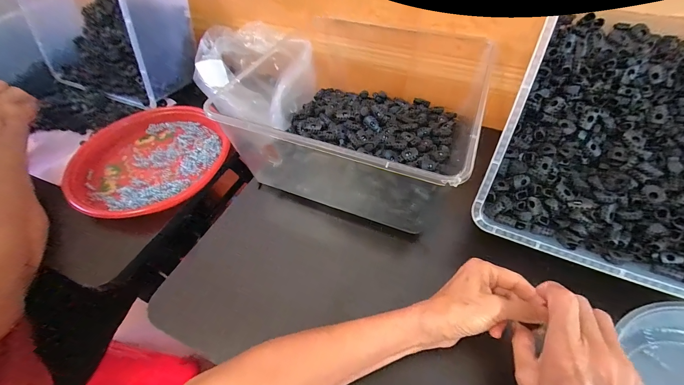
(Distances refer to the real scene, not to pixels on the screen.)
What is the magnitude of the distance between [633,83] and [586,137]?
0.274ft

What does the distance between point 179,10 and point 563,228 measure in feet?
2.470

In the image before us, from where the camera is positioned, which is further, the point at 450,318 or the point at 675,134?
the point at 675,134

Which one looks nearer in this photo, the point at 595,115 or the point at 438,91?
the point at 595,115

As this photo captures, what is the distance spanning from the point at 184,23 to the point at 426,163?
1.932 ft

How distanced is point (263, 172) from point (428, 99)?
1.066ft

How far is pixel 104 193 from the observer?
1.493 feet

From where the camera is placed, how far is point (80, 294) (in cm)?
44.7

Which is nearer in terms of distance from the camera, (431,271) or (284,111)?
(431,271)

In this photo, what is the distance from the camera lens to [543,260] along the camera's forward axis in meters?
0.460

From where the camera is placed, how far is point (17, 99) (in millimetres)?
518

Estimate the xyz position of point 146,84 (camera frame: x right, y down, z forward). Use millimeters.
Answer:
(-361, -200, 539)

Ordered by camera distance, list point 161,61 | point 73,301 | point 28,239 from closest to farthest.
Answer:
point 28,239 → point 73,301 → point 161,61

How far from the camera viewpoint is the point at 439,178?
0.865ft

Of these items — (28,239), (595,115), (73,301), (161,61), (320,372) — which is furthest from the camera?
(161,61)

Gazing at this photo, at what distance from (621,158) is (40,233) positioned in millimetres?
767

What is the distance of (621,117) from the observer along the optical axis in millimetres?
350

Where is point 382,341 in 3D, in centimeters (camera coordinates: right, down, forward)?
(3.7, 13.6, 26.6)

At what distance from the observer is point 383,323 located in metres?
0.274

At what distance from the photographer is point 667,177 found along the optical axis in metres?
0.313

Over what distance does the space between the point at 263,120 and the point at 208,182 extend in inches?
6.41

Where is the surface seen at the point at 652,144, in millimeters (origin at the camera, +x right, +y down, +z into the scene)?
(359, -55, 338)

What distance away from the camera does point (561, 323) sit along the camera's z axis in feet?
0.732
